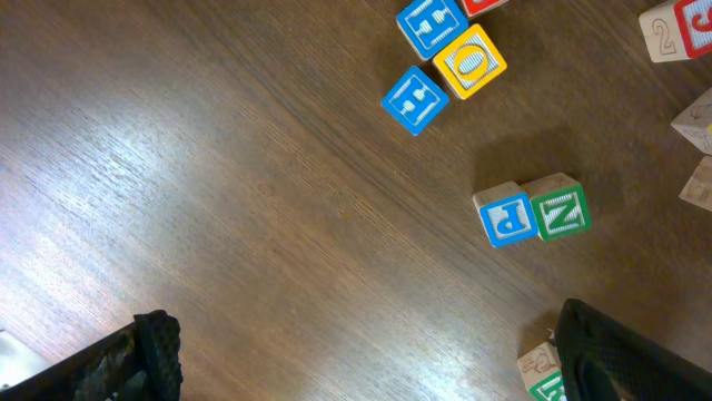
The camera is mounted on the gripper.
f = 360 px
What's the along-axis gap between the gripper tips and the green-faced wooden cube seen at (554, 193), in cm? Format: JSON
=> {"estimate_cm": 12.7}
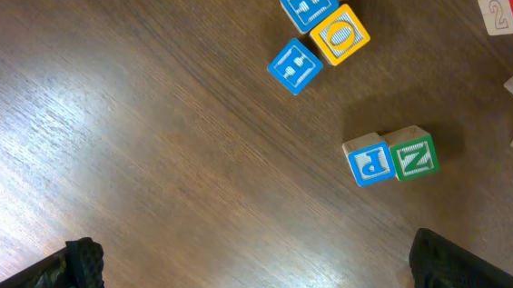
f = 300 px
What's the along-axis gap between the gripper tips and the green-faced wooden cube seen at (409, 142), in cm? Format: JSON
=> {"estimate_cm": 12.7}
